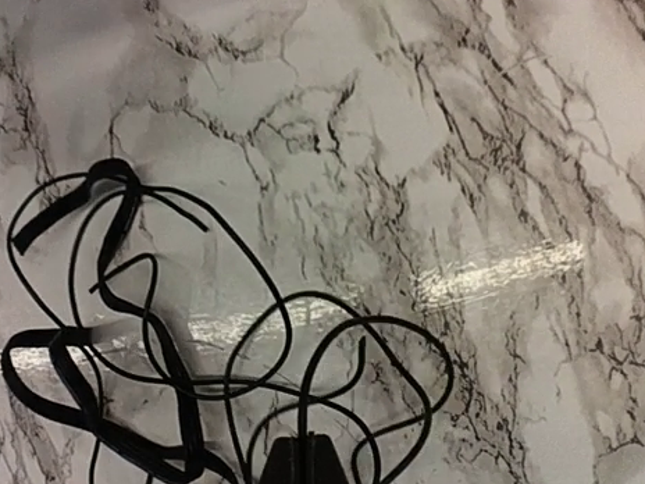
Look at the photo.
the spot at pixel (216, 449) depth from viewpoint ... 161 mm
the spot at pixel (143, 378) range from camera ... 168 mm
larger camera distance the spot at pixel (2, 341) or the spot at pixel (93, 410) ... the spot at pixel (2, 341)
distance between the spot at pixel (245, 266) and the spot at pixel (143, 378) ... 59 mm
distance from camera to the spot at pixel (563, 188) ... 155 mm
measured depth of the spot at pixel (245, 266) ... 167 mm
